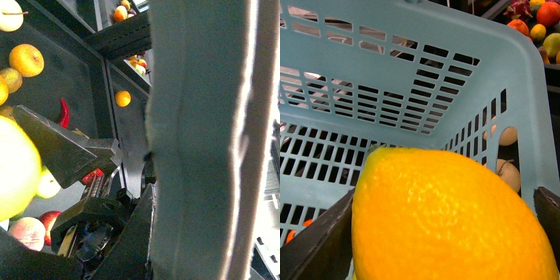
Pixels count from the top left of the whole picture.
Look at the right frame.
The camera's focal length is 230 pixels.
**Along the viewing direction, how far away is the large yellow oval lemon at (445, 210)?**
6.8 centimetres.

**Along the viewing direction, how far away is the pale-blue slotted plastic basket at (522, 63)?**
19.3 centimetres.

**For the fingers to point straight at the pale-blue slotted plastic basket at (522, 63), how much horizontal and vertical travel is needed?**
7.0 centimetres right, then 3.0 centimetres up.

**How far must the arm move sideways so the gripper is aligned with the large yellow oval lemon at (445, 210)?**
0.3 centimetres left.

